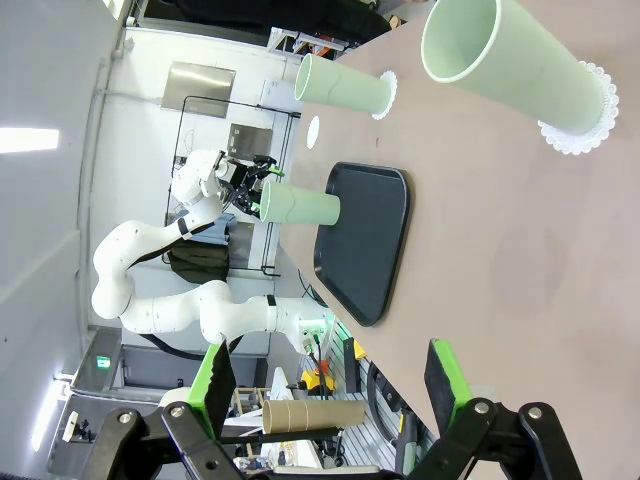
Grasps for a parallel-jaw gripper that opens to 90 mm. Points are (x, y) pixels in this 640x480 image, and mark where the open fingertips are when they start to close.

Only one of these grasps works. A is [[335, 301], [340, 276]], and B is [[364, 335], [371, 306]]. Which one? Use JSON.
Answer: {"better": "B", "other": "misses"}

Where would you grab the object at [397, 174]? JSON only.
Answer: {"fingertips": [[395, 190], [404, 157]]}

